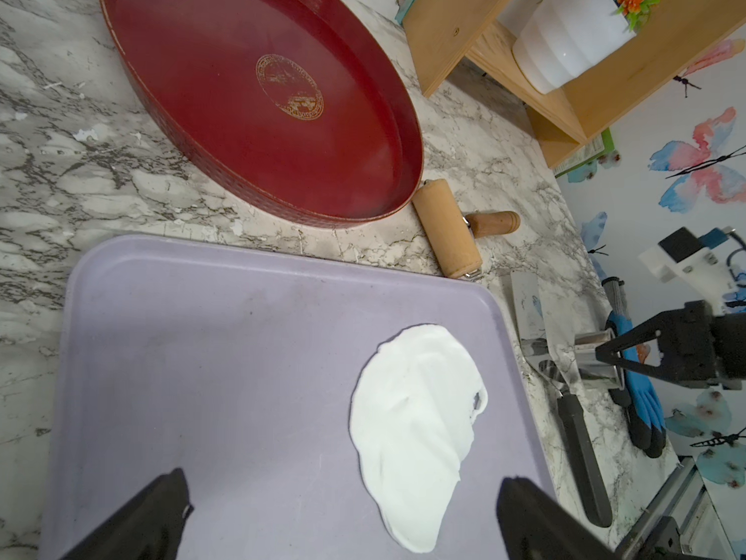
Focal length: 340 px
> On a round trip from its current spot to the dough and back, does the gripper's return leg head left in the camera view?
yes
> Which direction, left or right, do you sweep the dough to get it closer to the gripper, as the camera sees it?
left
